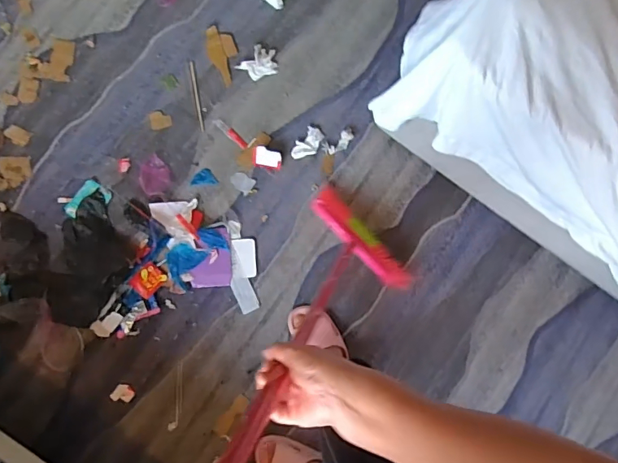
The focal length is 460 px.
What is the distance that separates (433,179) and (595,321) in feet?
1.909

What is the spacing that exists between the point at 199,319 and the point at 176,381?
0.528ft

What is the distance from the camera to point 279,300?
3.854 feet

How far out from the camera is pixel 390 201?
1221mm

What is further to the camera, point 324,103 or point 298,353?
point 324,103

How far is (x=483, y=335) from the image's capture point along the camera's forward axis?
1221mm

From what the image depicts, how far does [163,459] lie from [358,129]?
961 mm

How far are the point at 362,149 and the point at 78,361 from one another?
2.907 feet

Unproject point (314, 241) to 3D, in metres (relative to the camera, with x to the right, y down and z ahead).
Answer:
(0.014, 0.027, 1.206)

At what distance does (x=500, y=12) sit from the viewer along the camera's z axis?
2.524ft

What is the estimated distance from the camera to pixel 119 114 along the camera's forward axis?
1174 millimetres

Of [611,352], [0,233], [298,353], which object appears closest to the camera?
[298,353]

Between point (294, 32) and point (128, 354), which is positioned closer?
point (128, 354)

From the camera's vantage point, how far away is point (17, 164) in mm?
1137

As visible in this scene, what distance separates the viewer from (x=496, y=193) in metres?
1.179

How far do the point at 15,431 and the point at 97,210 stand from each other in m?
0.540

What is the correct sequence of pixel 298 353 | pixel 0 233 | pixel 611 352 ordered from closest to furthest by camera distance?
pixel 298 353 → pixel 0 233 → pixel 611 352

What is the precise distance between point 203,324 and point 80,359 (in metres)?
0.302

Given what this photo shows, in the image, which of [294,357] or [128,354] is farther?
[128,354]

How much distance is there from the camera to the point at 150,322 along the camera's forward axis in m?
1.129

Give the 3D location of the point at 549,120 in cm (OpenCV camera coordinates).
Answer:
(41.8, -19.3, 80.2)

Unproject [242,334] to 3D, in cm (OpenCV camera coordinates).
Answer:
(-16.7, 26.0, 116.2)

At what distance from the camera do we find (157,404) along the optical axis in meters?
1.126
